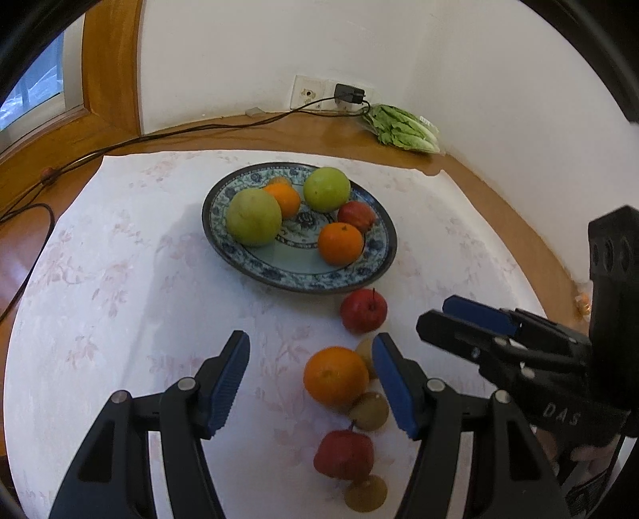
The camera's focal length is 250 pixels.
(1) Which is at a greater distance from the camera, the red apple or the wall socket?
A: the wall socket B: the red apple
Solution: A
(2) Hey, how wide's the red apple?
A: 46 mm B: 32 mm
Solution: B
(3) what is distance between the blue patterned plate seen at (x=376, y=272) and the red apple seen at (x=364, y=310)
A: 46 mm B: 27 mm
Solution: A
